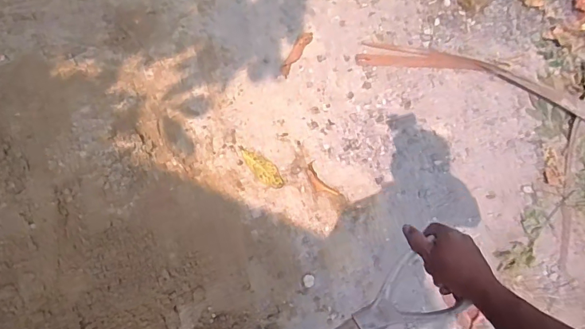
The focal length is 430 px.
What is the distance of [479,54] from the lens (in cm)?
163.2

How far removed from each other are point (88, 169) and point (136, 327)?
0.500m

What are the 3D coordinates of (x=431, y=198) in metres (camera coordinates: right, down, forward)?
(0.470, 0.118, 1.505)

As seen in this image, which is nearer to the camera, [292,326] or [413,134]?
[292,326]

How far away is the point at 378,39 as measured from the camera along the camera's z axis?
165.8 cm

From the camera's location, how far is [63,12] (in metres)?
1.433

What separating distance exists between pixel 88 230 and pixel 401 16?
4.460 ft

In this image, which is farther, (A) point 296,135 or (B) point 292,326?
(A) point 296,135

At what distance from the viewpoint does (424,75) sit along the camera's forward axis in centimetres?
161.5

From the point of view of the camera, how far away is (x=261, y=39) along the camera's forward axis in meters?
1.611

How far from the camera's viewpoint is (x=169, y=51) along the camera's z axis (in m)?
1.527

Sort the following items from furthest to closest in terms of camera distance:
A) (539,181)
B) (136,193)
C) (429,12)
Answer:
1. (429,12)
2. (539,181)
3. (136,193)

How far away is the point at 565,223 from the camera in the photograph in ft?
5.012

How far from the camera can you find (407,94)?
1601 mm

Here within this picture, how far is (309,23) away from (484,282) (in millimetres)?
1298

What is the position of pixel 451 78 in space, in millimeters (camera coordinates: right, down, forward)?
(573, -312, 1607)

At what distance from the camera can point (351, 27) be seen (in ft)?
5.492

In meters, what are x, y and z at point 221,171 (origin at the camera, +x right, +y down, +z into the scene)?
(-0.245, 0.024, 1.461)

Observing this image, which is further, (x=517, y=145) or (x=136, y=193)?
(x=517, y=145)

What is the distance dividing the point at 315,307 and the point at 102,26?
1.206m

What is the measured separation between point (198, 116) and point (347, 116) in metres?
0.543

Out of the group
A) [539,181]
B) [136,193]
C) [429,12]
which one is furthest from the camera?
[429,12]

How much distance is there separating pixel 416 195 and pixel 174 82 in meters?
0.931
